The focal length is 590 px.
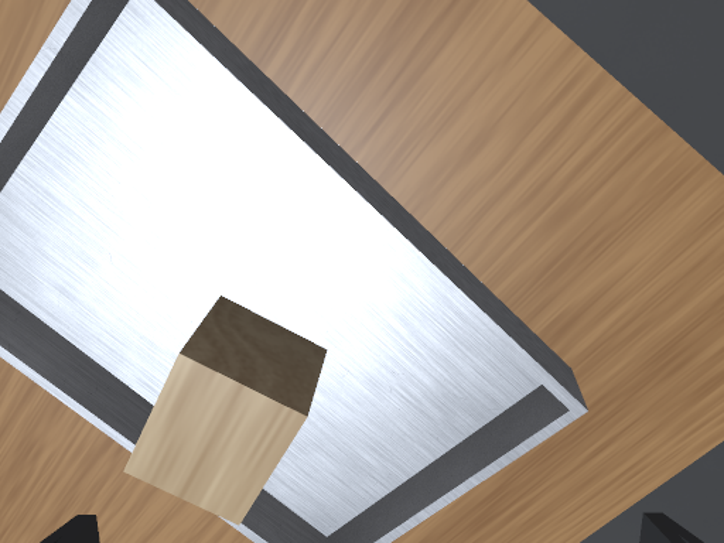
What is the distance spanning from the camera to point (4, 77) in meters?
0.17

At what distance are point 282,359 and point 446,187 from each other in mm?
69

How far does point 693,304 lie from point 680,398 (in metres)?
0.03

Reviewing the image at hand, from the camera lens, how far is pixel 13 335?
0.18 meters

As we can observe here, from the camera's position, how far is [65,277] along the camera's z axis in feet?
0.62

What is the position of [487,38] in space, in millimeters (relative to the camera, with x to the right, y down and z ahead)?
(32, -59, 150)

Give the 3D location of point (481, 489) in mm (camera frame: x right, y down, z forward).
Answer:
(43, 79, 210)

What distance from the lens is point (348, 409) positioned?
198 mm

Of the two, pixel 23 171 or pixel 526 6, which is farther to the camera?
pixel 23 171

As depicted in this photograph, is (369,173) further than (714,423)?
No

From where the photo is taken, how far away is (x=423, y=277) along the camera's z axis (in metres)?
0.17

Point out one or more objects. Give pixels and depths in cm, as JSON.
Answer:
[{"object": "tray", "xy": [250, 225], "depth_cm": 17.4}, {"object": "block", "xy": [228, 410], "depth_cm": 16.0}]

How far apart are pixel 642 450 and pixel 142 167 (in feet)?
0.60

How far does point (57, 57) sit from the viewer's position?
0.14 m

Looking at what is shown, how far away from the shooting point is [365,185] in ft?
0.51

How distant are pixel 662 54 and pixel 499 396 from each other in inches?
4.28

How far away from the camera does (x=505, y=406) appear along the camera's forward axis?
7.53 inches
